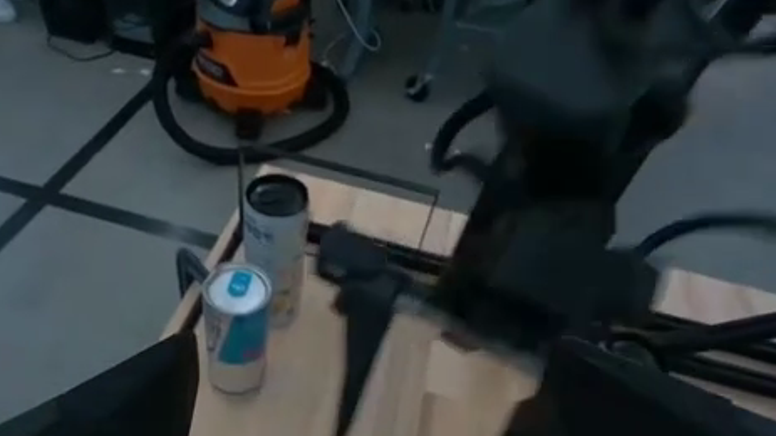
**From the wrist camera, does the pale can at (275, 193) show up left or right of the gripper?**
Left.

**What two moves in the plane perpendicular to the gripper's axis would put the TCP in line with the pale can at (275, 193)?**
Left 6.4 cm, down 4.0 cm.

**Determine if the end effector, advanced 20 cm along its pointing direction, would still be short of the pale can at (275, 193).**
Yes.

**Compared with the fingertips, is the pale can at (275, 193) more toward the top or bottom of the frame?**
Top.

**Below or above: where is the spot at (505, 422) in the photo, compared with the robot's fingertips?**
Below.

